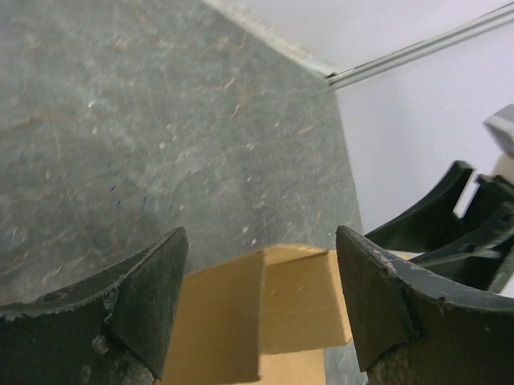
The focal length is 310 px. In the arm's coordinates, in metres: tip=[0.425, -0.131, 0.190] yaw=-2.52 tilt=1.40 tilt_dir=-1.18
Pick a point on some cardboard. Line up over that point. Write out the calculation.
Cardboard: pixel (259, 314)
Where the gripper would land: (81, 269)
Error right in the image: about 0.015 m
Error up in the image: about -0.036 m
Image right, in the arm's axes = (cos(yaw), sin(yaw)) = (cos(-2.52), sin(-2.52)) = (-0.813, -0.582)
Image up, in the arm's axes = (-sin(yaw), cos(yaw)) = (0.582, -0.813)
Move = error right * image right + error up * image up = 0.015 * (-0.813, -0.582) + (-0.036) * (0.582, -0.813) = (-0.033, 0.021) m
New position = tip + move = (0.425, -0.131) + (-0.033, 0.021) = (0.392, -0.110) m
Length of the move = sqrt((-0.033)^2 + 0.021^2) = 0.039 m
Lined up before moving (within 0.02 m)? 0.039 >= 0.02, so no
